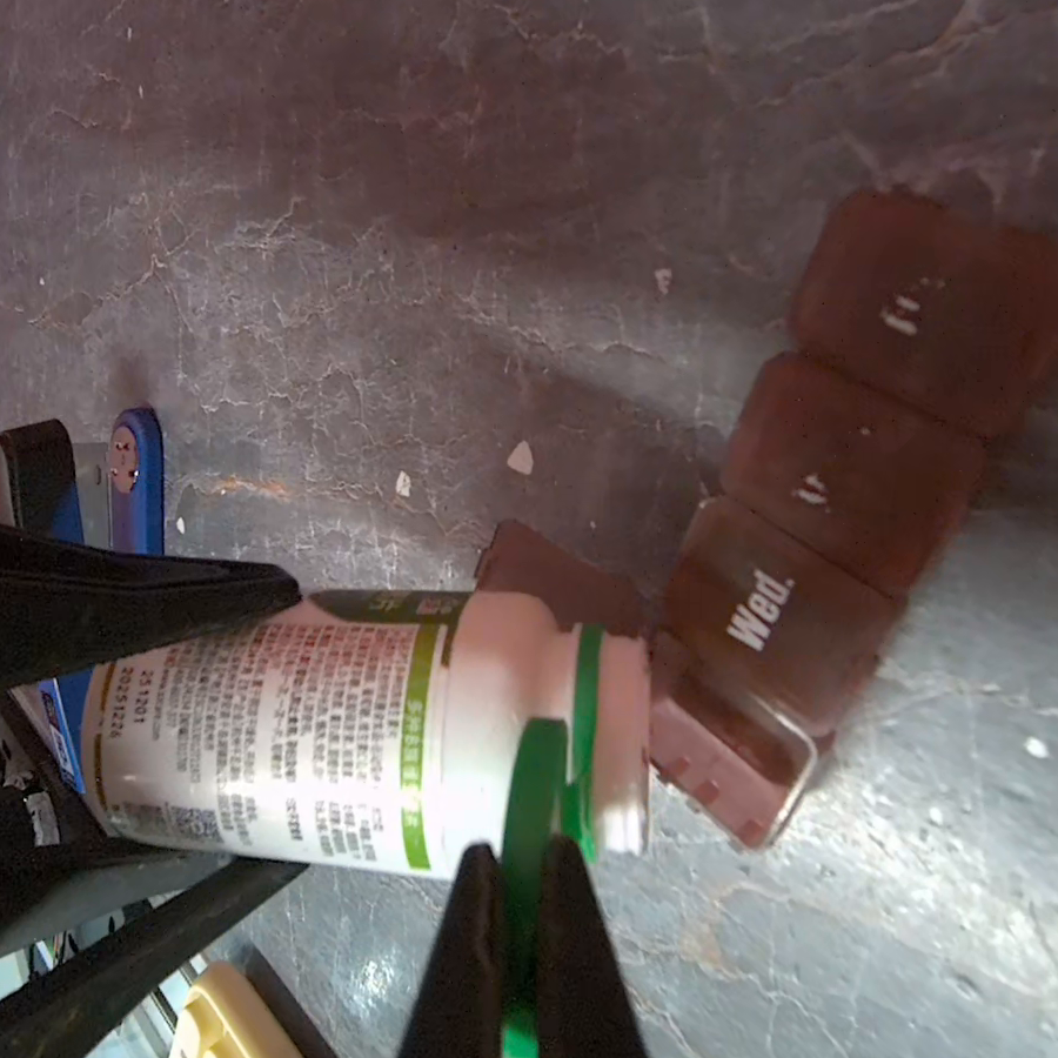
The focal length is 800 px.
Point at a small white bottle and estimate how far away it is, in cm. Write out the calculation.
Pixel: (321, 738)
Edges: (84, 734), (645, 734)
Apparent span = 645 − 84 = 561 px
True span ≈ 10.2 cm
Distance from the camera = focal length × true span / apparent span = 800 × 10.2 / 561 = 14.5 cm
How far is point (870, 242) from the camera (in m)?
0.135
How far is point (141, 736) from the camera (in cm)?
14.3
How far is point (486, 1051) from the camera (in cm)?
6.7
